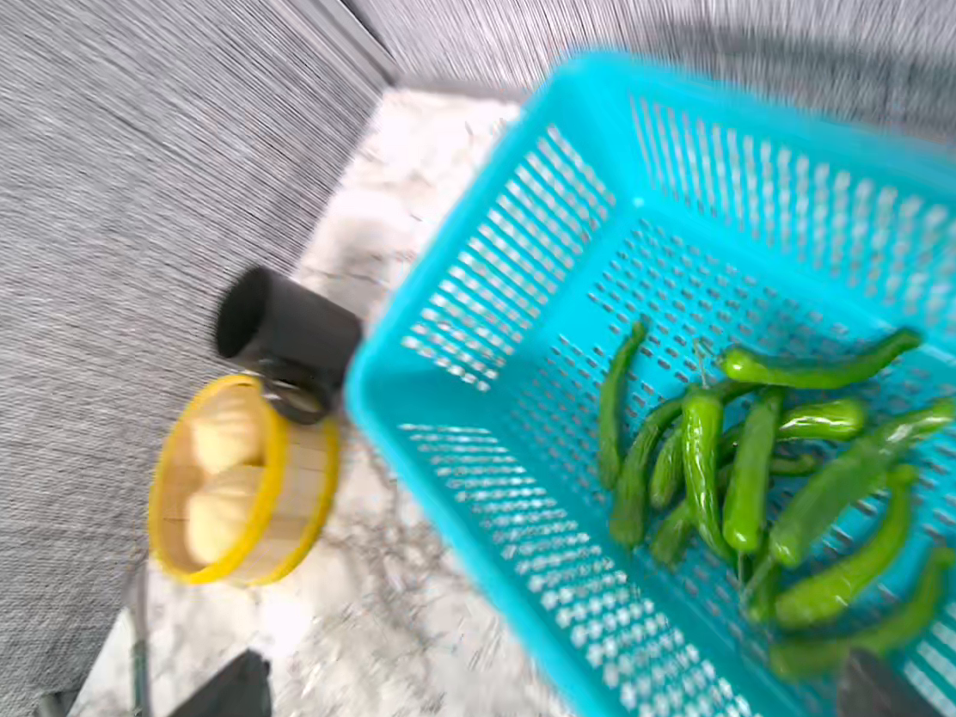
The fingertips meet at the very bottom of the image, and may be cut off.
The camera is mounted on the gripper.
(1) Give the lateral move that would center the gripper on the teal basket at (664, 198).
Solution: 2.9 inches right
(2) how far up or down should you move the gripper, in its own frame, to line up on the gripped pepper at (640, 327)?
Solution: 2.6 inches down
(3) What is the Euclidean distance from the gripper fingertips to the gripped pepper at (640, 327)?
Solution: 12.1 inches
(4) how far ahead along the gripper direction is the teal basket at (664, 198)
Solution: 13.7 inches
